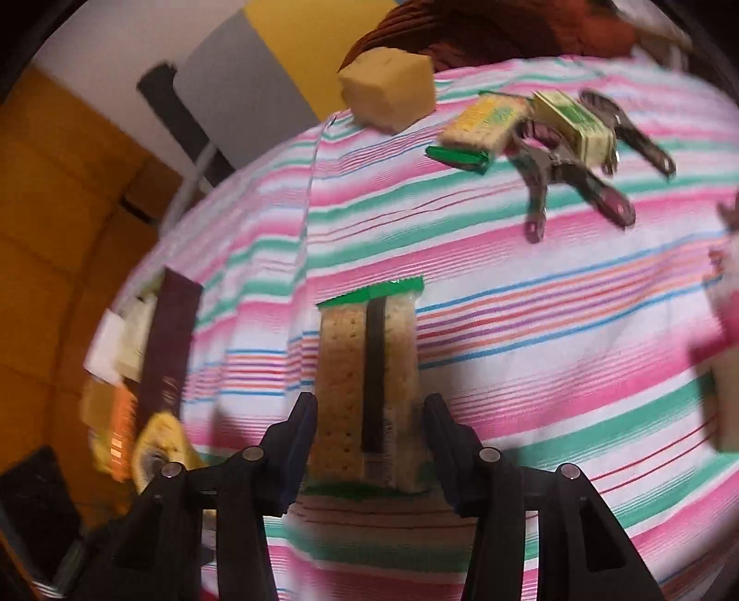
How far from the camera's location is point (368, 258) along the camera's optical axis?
17.6cm

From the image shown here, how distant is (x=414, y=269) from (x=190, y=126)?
3.761 ft

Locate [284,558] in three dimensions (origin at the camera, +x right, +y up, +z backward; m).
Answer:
(-0.053, -0.149, -0.128)

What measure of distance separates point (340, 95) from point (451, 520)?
927 millimetres

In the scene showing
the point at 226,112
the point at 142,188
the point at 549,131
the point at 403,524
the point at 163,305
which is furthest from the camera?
the point at 142,188

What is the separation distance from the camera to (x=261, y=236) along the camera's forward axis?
9.28 inches

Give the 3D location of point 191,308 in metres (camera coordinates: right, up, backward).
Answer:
(-0.183, 0.014, -0.254)

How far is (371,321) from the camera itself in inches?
5.07

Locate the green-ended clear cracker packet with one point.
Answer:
(370, 384)

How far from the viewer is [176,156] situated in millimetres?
990

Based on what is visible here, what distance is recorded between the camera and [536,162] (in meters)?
0.13

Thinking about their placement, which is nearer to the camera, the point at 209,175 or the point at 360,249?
the point at 360,249

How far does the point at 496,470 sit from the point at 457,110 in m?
0.28

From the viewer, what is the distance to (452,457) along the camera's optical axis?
0.248 feet

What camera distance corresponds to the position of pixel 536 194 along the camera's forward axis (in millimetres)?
141

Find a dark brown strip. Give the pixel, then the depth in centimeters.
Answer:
(164,342), 21.7 centimeters

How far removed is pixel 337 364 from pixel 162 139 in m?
1.51

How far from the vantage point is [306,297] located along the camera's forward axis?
186 millimetres

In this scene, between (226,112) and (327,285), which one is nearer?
(327,285)
